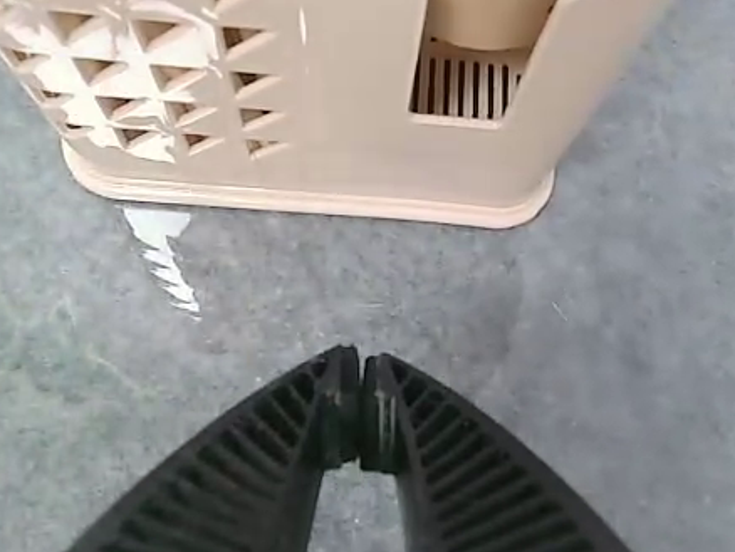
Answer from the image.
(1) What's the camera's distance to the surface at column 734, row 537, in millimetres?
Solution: 202 mm
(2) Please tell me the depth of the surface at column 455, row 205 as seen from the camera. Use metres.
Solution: 0.223 m
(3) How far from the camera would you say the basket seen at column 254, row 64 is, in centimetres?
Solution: 15.7 cm
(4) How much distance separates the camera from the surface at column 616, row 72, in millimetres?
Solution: 153 mm
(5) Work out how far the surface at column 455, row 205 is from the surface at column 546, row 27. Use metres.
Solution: 0.089 m
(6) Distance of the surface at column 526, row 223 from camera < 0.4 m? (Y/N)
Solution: Y
